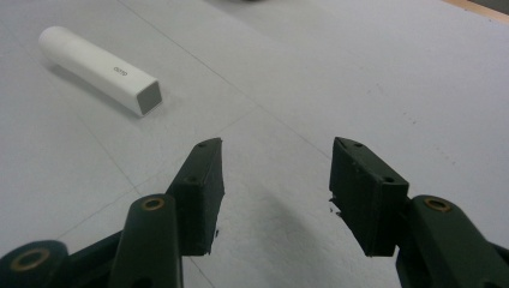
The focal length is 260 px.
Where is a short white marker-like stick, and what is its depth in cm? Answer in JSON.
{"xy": [99, 69], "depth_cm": 15.7}
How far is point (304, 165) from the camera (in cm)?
15.2
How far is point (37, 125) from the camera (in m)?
0.153
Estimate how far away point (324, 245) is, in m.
0.125
